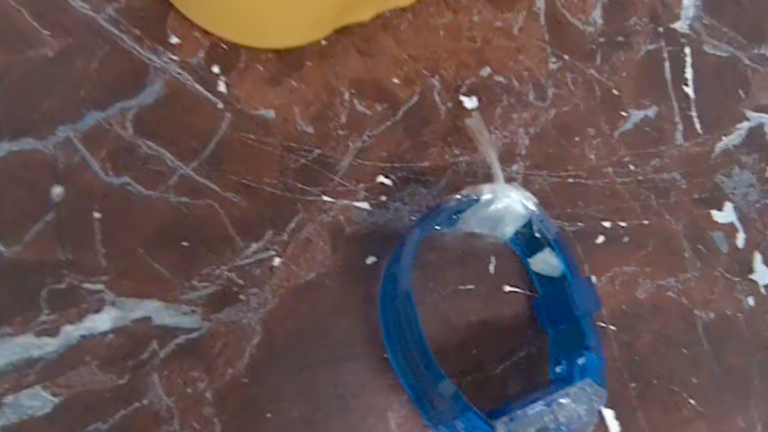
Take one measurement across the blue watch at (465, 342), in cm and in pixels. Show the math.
Physical size ≈ 6.6 cm
Edges: (398, 376), (590, 280)
Size in pixels = √((590 − 398)² + (376 − 280)²) = 215 px
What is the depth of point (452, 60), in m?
0.23
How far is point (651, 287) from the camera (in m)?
0.23
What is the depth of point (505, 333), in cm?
21.4
